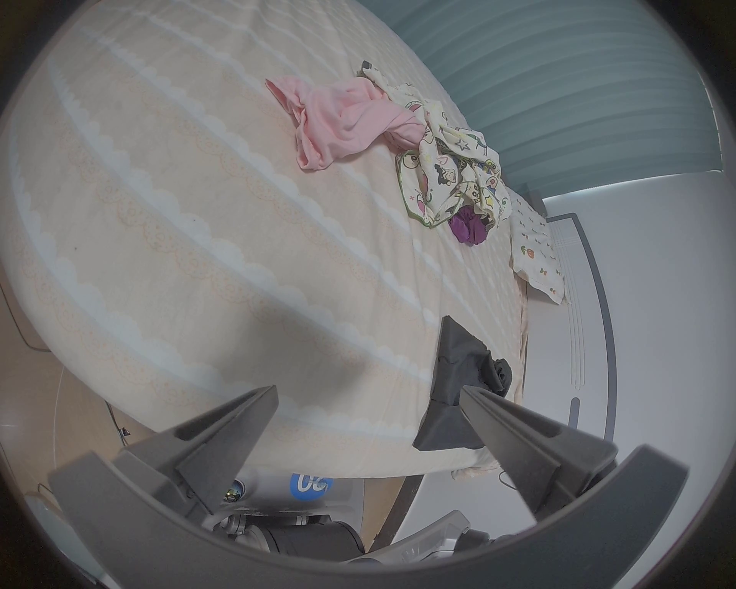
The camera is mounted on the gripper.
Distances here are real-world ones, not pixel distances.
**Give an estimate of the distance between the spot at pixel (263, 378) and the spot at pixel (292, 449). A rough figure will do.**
7 cm

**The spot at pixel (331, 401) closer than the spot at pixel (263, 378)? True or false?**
false

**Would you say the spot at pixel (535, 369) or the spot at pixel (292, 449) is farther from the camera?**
the spot at pixel (535, 369)

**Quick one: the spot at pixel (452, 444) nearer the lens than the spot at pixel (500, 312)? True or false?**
true

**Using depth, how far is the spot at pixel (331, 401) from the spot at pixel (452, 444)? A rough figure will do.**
22 cm

